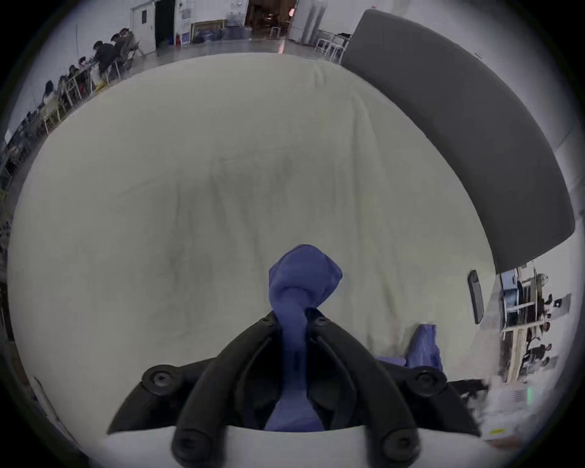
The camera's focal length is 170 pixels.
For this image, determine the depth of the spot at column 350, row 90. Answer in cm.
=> 51.7 cm
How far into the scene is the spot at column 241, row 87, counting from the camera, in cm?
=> 36.5 cm
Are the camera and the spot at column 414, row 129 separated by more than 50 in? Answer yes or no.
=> no
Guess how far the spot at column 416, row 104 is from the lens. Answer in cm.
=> 51.3 cm
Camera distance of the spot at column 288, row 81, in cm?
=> 42.1 cm
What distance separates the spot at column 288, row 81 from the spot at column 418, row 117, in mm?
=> 606 mm
